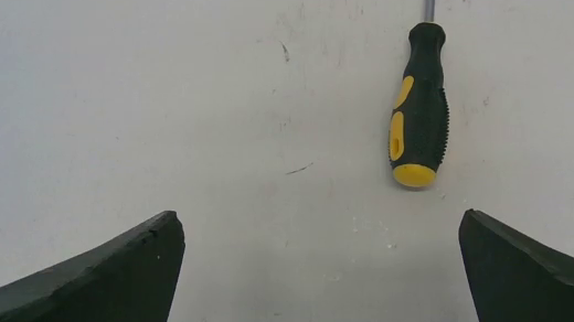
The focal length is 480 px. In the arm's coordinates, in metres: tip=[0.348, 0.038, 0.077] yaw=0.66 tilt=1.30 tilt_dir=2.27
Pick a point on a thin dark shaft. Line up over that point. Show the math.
Thin dark shaft: at (420, 109)
Going straight down, the gripper lands at: (343, 265)
Gap right in the image ≈ 0.037 m
Gap up in the image ≈ 0.062 m
Image right, in the arm's axes = (cos(yaw), sin(yaw)) = (cos(0.66), sin(0.66)) = (0.790, 0.613)
Image up, in the arm's axes = (-sin(yaw), cos(yaw)) = (-0.613, 0.790)
Move = gap right · image right + gap up · image up = 0.037 · (0.790, 0.613) + 0.062 · (-0.613, 0.790) = (-0.009, 0.072) m
Goal = tip + move = (0.348, 0.038) + (-0.009, 0.072) = (0.339, 0.110) m
Distance to move = √((-0.009)² + 0.072²) = 0.073 m
Lined up to begin with (within 0.02 m)? 0.073 ≥ 0.02, so no
